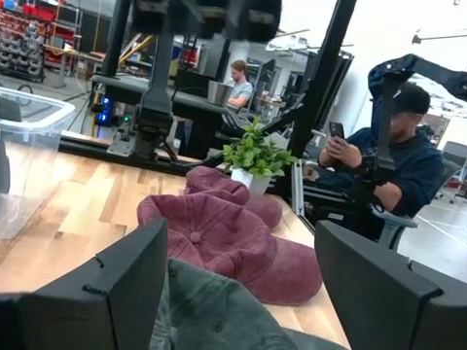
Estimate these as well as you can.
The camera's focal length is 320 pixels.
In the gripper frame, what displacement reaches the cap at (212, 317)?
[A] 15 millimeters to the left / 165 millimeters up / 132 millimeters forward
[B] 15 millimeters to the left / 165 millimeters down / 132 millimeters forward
[B] 15 millimeters to the left / 165 millimeters down / 132 millimeters forward
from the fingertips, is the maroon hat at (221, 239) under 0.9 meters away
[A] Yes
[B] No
[A] Yes
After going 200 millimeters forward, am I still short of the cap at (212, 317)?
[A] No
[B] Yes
[A] No
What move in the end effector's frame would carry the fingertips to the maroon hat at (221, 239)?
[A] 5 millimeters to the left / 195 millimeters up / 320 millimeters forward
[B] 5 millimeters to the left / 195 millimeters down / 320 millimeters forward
[B] 5 millimeters to the left / 195 millimeters down / 320 millimeters forward
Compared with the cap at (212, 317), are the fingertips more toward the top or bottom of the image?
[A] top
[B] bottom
[A] top
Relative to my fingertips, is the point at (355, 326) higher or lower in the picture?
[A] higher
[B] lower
[B] lower
